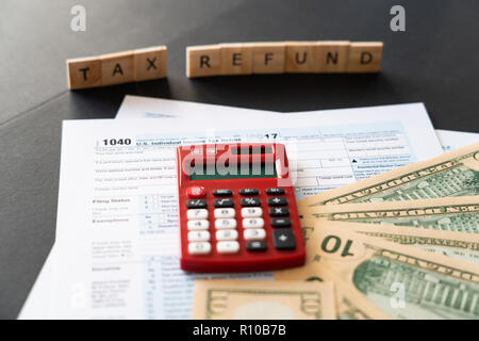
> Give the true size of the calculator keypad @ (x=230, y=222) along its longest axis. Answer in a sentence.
I'd put the calculator keypad @ (x=230, y=222) at 0.052 metres.
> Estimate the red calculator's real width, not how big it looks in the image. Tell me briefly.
Around 0.063 metres, I'd say.
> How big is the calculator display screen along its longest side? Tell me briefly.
0.046 metres.
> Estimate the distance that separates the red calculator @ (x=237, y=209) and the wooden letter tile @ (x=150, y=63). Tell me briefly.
Close to 0.139 metres.
